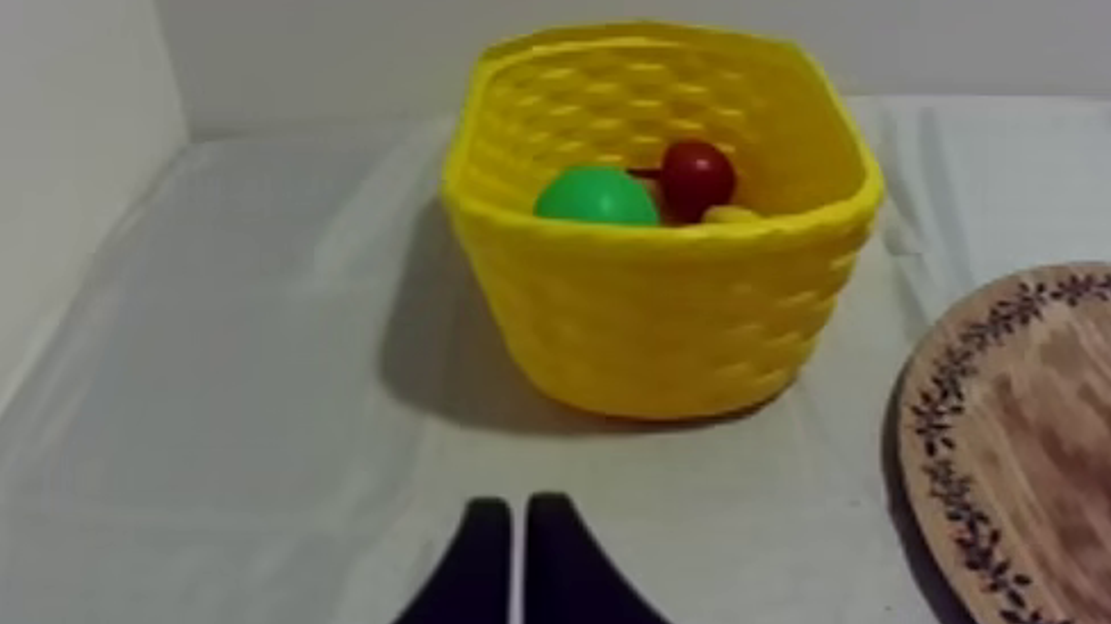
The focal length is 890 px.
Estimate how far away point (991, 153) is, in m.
0.561
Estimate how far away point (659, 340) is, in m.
0.363
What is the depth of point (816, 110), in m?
0.434
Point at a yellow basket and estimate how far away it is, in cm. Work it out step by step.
Location: (659, 317)
Edge pixels: (442, 191), (856, 250)
Apparent span = √((856 − 442)² + (250 − 191)²) = 418 px
True span ≈ 17.3 cm
Depth = focal length × true span / apparent span = 890 × 17.3 / 418 = 36.8 cm
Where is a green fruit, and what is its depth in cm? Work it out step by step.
Location: (595, 192)
Edge pixels: (540, 195), (649, 195)
Apparent span = 649 − 540 = 109 px
True span ≈ 5.8 cm
Depth = focal length × true span / apparent span = 890 × 5.8 / 109 = 47.4 cm
